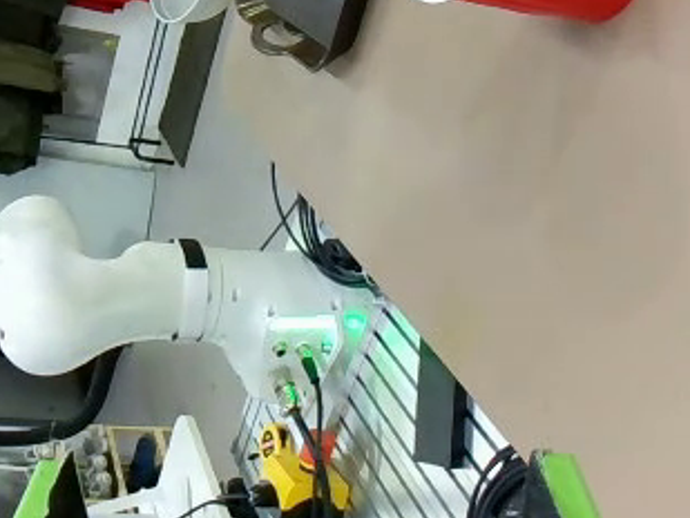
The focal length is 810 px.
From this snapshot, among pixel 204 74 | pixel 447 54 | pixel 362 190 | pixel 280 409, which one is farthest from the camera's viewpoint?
pixel 204 74

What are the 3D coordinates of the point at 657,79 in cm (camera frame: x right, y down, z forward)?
(16.2, -9.1, 38.9)

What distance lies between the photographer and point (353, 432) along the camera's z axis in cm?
90.1

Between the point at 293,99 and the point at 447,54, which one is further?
the point at 293,99

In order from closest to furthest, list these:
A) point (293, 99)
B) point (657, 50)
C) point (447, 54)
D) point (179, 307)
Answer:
point (657, 50), point (447, 54), point (293, 99), point (179, 307)

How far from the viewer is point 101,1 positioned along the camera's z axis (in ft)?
11.094

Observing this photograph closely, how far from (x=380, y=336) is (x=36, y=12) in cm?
284.9

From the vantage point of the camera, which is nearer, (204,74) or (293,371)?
(293,371)

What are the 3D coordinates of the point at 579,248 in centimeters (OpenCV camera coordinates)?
(12.9, -0.5, 43.3)

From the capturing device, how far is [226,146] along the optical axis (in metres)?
3.538

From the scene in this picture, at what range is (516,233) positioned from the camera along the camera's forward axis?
47.9cm

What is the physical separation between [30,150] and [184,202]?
911mm

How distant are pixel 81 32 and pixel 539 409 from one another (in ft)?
11.672

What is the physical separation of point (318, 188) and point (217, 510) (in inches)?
22.24

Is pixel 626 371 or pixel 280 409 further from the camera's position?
pixel 280 409

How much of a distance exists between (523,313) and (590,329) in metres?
0.055

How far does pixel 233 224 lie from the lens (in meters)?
3.363

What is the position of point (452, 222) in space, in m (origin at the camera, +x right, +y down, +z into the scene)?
(0.072, -0.024, 0.538)

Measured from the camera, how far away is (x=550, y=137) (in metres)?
0.460

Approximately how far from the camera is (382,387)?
2.841 ft

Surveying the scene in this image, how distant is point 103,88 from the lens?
3.699m

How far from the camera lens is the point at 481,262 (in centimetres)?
50.7

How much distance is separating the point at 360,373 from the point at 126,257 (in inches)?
11.49
